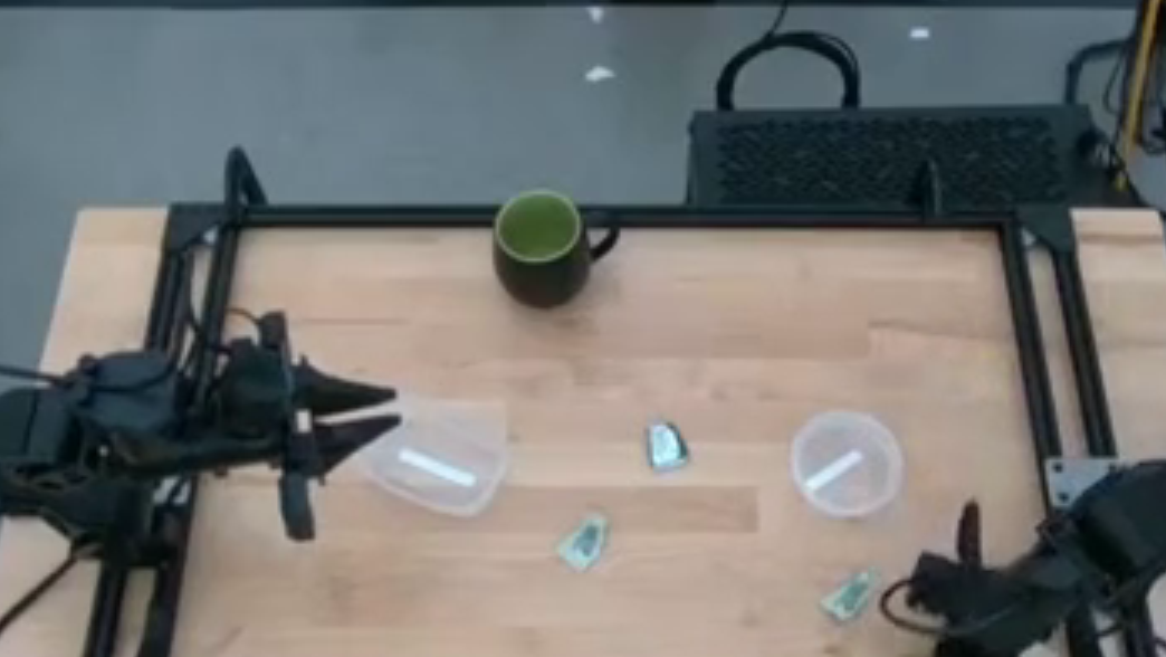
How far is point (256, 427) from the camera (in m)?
0.78
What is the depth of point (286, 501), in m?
0.77
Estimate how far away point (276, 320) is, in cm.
84.1
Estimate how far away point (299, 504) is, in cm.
76.5
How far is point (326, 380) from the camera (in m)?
0.83
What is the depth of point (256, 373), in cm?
75.7
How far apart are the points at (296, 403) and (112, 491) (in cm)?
20.5
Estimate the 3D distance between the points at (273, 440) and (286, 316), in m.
0.11
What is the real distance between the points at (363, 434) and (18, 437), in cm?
24.3
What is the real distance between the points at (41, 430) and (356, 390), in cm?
22.5
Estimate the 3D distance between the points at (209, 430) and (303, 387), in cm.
8.0
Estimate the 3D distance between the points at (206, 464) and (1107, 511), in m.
0.68
